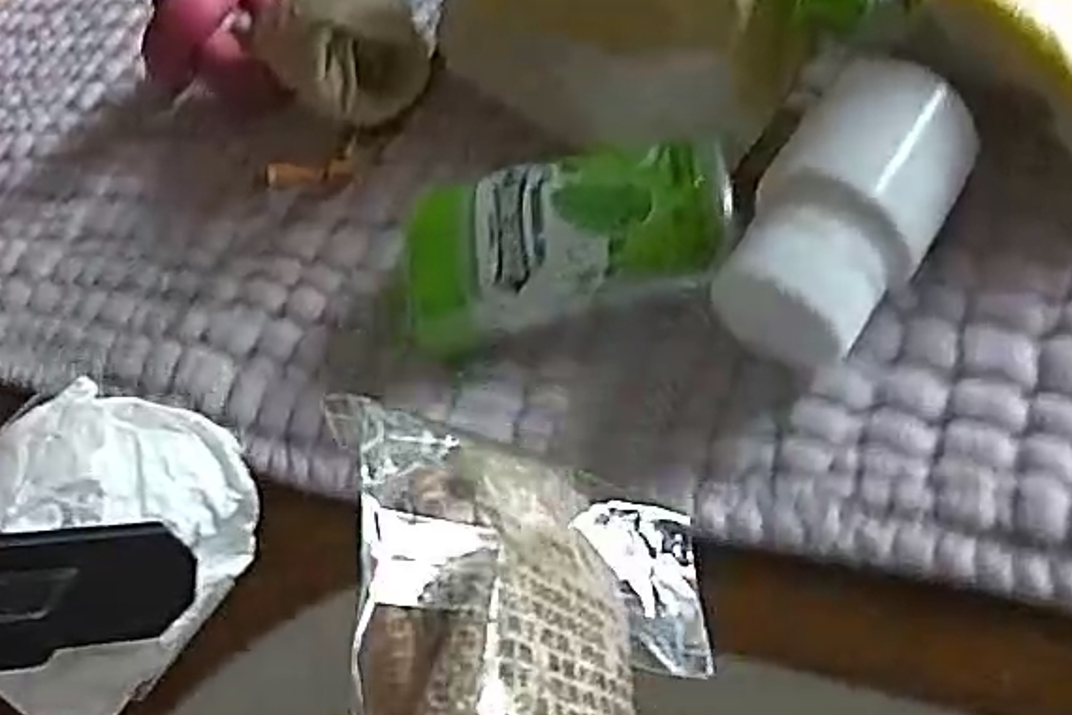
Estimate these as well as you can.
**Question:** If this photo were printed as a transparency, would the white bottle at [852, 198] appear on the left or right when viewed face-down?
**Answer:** Left.

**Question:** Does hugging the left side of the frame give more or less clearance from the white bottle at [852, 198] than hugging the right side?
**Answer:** More.

